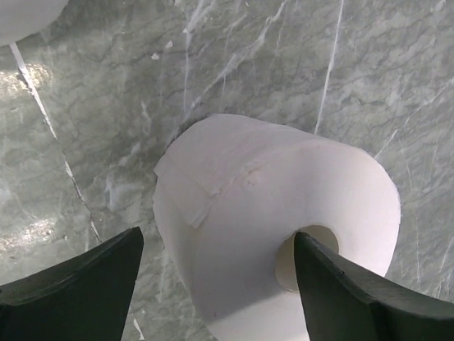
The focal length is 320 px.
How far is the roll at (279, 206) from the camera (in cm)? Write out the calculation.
Real size ≈ 8.9 cm
Opposite edges: (190, 294), (344, 144)
Apparent size = √((344 − 190)² + (294 − 144)²) = 215 px
Distance = focal length × real size ÷ apparent size = 320 × 8.9 ÷ 215 = 13.2 cm
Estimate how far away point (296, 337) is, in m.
0.160
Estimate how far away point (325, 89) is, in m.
0.239
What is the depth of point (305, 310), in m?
0.126
